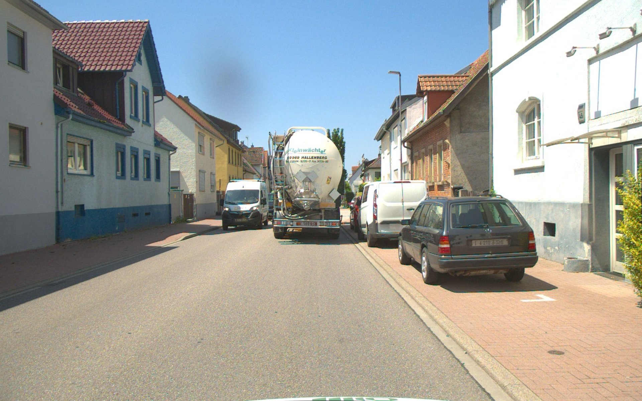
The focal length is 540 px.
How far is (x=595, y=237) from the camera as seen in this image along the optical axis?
10230 millimetres

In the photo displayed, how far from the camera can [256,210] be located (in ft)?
92.2

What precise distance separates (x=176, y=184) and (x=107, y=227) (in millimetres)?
17530

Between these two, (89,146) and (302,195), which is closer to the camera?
(302,195)

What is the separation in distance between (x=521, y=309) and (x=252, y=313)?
11.8ft

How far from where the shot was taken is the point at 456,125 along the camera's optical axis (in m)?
21.2

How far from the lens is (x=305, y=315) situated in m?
7.26

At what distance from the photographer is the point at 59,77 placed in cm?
2096

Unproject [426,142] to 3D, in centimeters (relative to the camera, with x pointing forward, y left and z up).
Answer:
(2676, -496, 258)

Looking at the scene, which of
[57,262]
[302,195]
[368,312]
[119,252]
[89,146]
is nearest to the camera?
[368,312]

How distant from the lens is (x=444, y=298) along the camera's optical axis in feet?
26.8

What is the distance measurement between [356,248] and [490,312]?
9603 mm

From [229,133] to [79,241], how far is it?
4281 centimetres

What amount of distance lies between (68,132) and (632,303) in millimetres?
17735

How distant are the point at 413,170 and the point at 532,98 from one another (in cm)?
1801

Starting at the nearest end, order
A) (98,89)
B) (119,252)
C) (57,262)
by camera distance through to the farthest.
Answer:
(57,262)
(119,252)
(98,89)

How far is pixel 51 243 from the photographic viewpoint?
17.4m

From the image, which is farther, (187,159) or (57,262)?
(187,159)

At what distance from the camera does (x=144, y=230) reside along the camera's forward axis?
25.9m

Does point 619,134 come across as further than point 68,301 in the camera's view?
Yes

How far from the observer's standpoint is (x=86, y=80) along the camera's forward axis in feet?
79.5

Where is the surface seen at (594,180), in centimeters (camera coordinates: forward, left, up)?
(1024, -509, 31)

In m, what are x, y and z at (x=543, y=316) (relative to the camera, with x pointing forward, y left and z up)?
(6.74, -2.72, -1.42)
